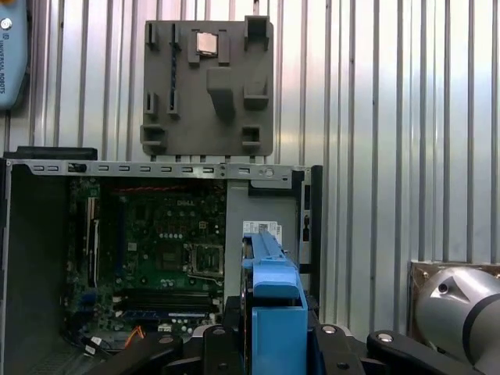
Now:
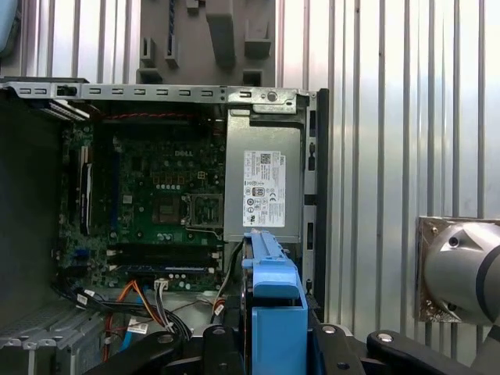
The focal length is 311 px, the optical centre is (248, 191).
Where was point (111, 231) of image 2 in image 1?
[116, 277]
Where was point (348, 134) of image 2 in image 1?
[343, 182]
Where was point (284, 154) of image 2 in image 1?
[280, 224]
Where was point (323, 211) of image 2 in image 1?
[317, 279]
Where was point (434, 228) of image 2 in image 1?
[425, 273]
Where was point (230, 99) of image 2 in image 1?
[229, 175]
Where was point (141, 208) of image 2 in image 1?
[145, 256]
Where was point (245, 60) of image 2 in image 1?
[244, 112]
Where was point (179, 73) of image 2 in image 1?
[181, 123]
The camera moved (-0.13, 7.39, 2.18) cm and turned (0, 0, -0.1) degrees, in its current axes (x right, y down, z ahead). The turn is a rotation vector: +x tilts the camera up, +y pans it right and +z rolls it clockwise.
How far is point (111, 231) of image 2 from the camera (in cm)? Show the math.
Same point in image 1: (116, 277)
Lens distortion: small
Without the rotation = (116, 277) rotated by (0, 0, 0.1) degrees = (116, 277)
Shift in y = 277 - 231 = 46 px
Pixels from centre = 277 - 191 = 86 px
Depth = (focal length * move down - pixels from centre * move ahead) / shift = (311 * 7.39 - 86 * 2.18) / 46 = (2298.29 - 187.48) / 46 = 2110.81 / 46 = 45.9 cm
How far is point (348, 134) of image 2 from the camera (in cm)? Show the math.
Same point in image 1: (343, 182)
Lens distortion: small
Without the rotation = (343, 182) rotated by (0, 0, 0.1) degrees = (343, 182)
Shift in y = 182 - 134 = 48 px
Pixels from centre = 182 - 191 = -9 px
Depth = (focal length * move down - pixels from centre * move ahead) / shift = (311 * 7.39 - (-9) * 2.18) / 48 = (2298.29 - (-19.62)) / 48 = 2317.91 / 48 = 48.3 cm
